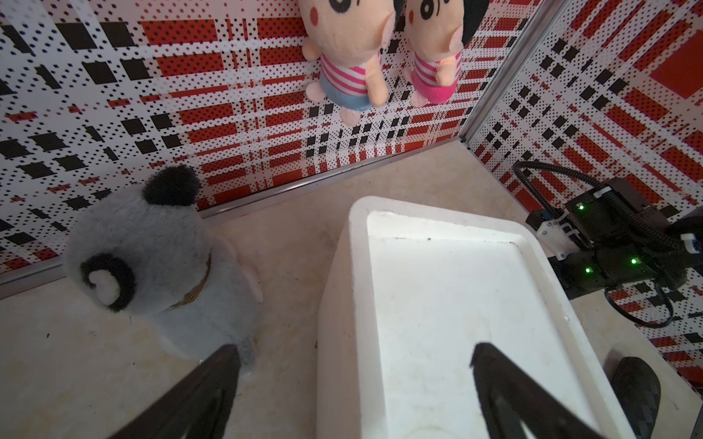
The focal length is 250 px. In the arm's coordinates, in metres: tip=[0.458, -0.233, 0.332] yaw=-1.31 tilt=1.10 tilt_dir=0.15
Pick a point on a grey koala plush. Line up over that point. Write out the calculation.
Grey koala plush: at (152, 257)
Going straight down, the gripper lands at: (311, 392)
Gap right in the image ≈ -0.153 m
Gap up in the image ≈ 0.082 m
Image right, in the arm's axes = (cos(yaw), sin(yaw)) = (cos(-1.31), sin(-1.31)) = (0.258, -0.966)
Image up, in the arm's axes = (-sin(yaw), cos(yaw)) = (0.966, 0.258)
Move = gap right · image right + gap up · image up = -0.153 · (0.258, -0.966) + 0.082 · (0.966, 0.258) = (0.040, 0.169) m
New position = tip + move = (0.458, -0.233) + (0.040, 0.169) = (0.498, -0.064) m
Distance to move = √(0.040² + 0.169²) = 0.174 m
Lined up already (within 0.02 m)? 0.174 ≥ 0.02, so no
